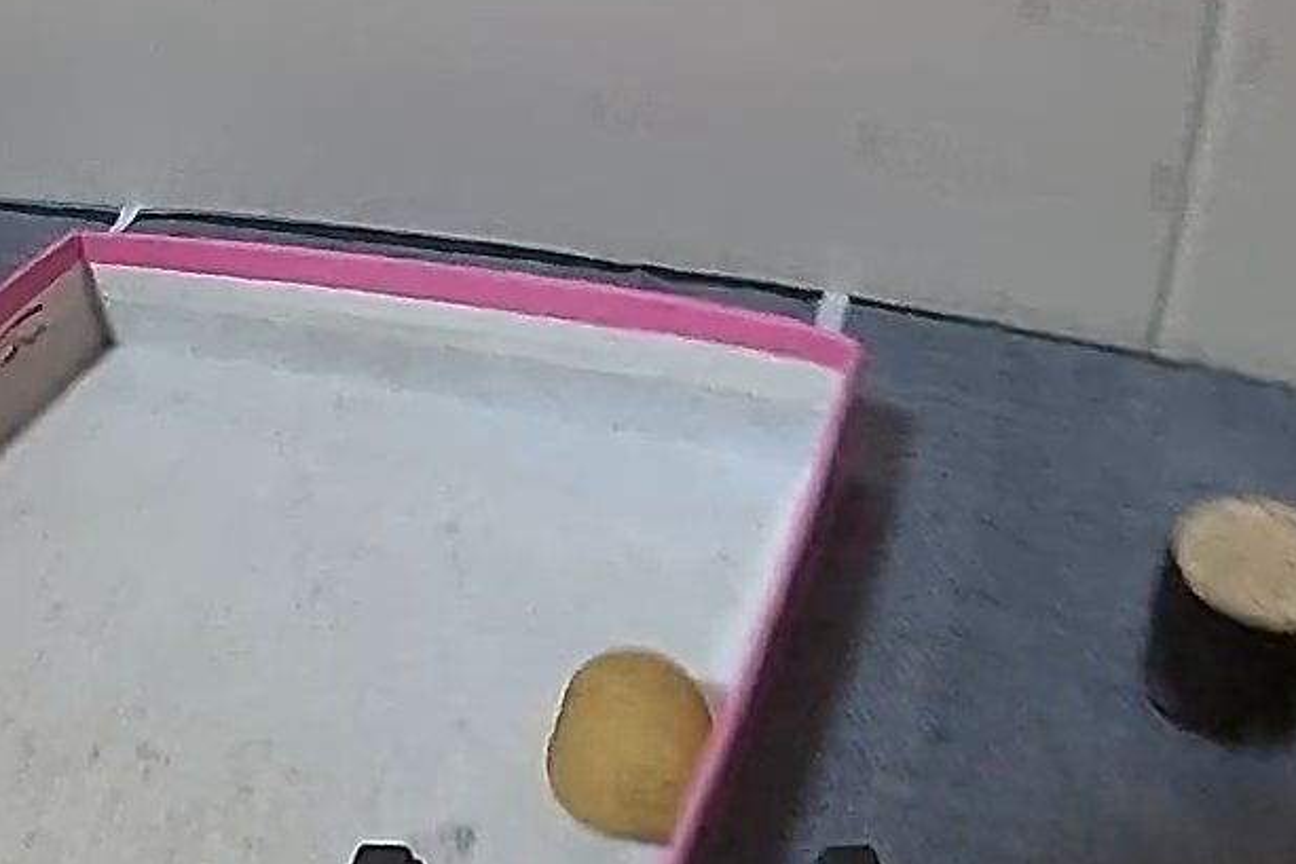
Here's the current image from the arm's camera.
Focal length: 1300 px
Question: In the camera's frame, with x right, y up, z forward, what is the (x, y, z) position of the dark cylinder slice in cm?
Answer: 9.7, -1.2, 18.0

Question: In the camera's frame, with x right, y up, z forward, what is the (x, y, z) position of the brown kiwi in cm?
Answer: 0.3, -2.9, 18.2

